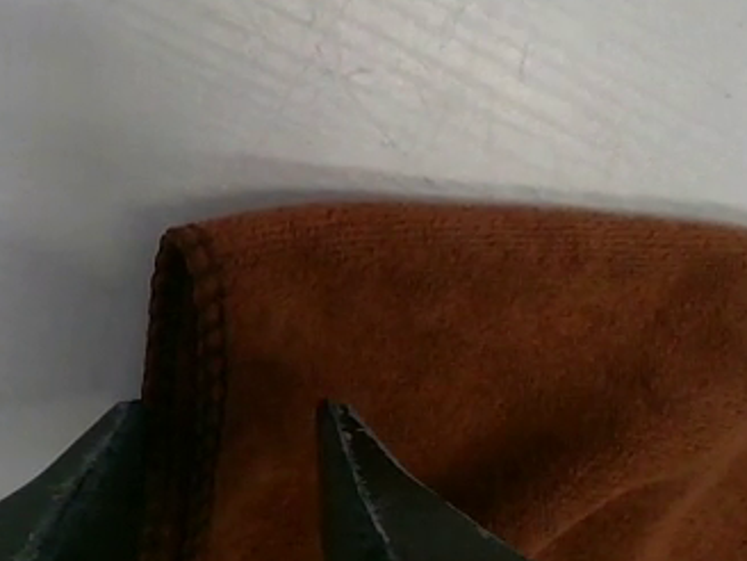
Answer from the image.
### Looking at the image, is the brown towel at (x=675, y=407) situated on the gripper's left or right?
Right.

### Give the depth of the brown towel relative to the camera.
About 17.5 centimetres.

